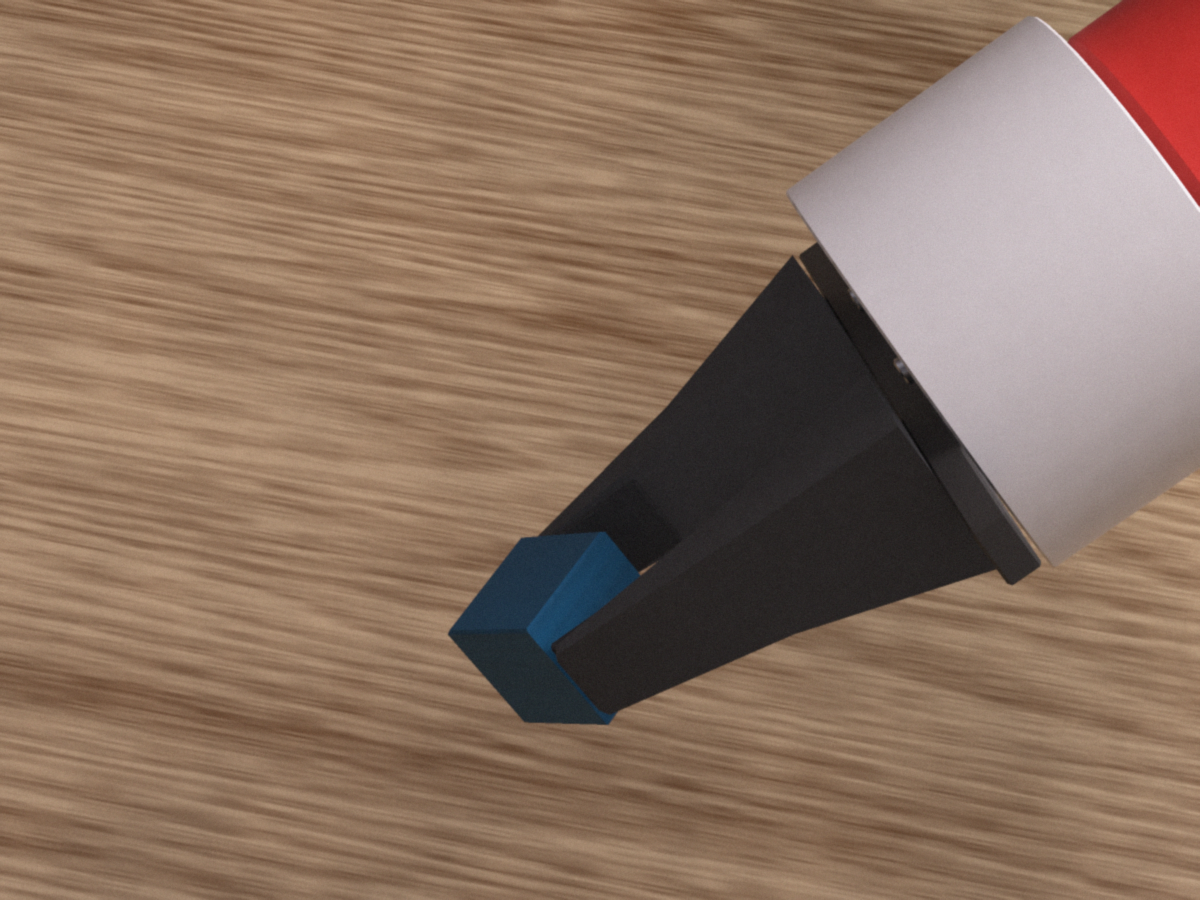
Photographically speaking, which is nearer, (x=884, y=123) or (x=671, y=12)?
(x=884, y=123)

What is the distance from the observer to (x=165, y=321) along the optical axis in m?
0.691

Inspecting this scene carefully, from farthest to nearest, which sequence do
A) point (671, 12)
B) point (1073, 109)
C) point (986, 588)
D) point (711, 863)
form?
1. point (671, 12)
2. point (986, 588)
3. point (711, 863)
4. point (1073, 109)

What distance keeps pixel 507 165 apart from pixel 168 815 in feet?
0.723

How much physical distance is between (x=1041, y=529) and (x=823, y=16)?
0.391m

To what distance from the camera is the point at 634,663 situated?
407 mm

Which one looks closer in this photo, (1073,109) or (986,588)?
(1073,109)

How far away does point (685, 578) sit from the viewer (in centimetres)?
39.8

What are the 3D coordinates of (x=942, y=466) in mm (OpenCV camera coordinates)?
(53, 3, 381)

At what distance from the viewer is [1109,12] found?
0.406 metres

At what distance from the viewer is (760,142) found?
73.1cm

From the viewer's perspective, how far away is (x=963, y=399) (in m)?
0.381

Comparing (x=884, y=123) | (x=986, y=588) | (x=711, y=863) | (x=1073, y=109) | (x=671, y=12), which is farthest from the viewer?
(x=671, y=12)

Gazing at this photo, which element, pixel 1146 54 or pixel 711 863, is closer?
pixel 1146 54

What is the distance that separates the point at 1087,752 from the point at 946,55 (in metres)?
0.231

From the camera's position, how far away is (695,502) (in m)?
0.444

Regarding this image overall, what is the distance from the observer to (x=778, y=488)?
39.3cm

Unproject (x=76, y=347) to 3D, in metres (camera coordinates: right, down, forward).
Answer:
(-0.145, -0.028, 0.686)

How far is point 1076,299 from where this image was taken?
0.377m

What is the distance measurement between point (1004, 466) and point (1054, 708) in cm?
26.8

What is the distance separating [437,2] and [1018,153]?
0.400 meters

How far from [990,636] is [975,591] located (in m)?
0.014

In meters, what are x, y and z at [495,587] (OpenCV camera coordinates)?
(-0.018, 0.024, 0.430)
